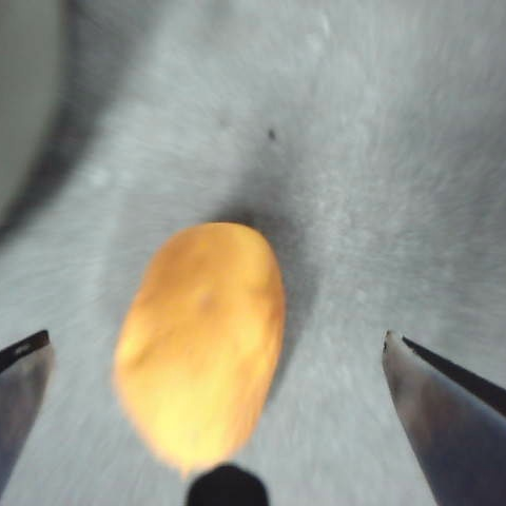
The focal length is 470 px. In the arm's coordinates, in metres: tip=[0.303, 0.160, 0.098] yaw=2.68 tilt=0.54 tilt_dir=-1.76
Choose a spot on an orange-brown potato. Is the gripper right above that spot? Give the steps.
Orange-brown potato: at (198, 347)
Where the gripper would land: (230, 340)
Offset right in the picture ≈ -0.010 m
Offset up in the picture ≈ -0.003 m
Picture right, in the arm's axes = (cos(yaw), sin(yaw)) = (cos(2.68), sin(2.68)) = (-0.895, 0.445)
Picture up, in the arm's axes = (-sin(yaw), cos(yaw)) = (-0.445, -0.895)
Move = offset right × picture right + offset up × picture up = -0.010 × (-0.895, 0.445) + (-0.003) × (-0.445, -0.895) = (0.010, -0.002) m
New position = tip + move = (0.303, 0.160) + (0.010, -0.002) = (0.313, 0.158) m
Length of the move = √(0.010² + (-0.002)²) = 0.010 m
Lined up (within 0.02 m)? 0.010 < 0.02, so yes
